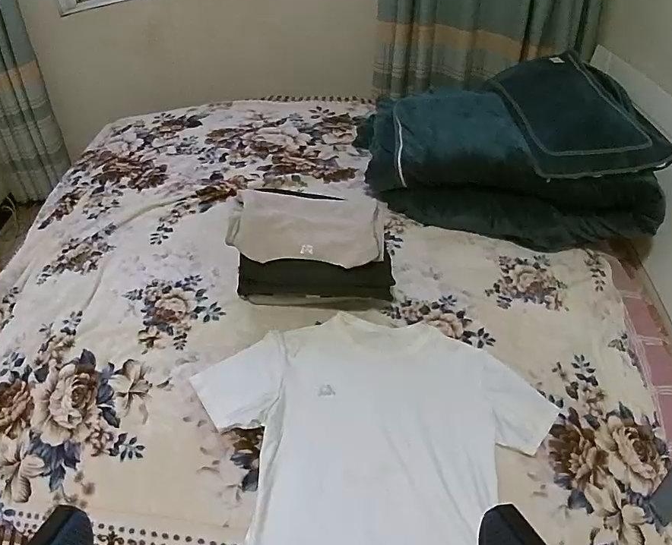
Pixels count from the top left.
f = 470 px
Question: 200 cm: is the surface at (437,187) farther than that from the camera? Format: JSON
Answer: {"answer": false}

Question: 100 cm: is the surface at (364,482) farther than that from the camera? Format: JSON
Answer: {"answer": false}

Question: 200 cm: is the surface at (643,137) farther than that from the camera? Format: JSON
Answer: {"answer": false}

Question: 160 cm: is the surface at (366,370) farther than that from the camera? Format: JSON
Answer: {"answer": false}

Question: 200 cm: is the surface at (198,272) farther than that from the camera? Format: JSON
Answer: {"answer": false}

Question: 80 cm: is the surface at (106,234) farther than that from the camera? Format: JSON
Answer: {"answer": true}

